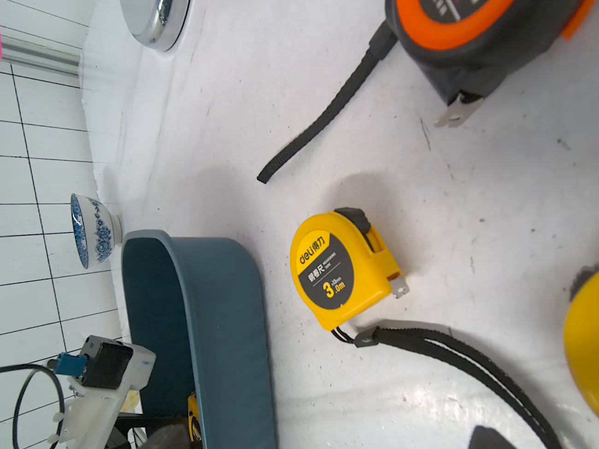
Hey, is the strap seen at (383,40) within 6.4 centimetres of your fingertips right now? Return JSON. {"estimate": false}
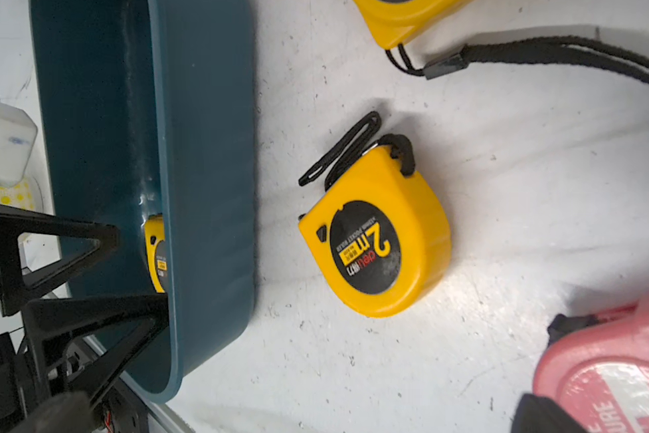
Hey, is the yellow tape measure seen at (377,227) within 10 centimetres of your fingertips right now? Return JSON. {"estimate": true}
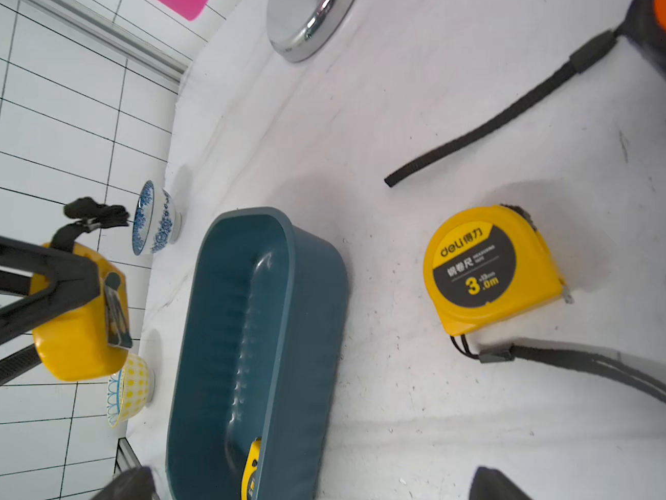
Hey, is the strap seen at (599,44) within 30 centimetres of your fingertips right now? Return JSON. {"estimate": true}
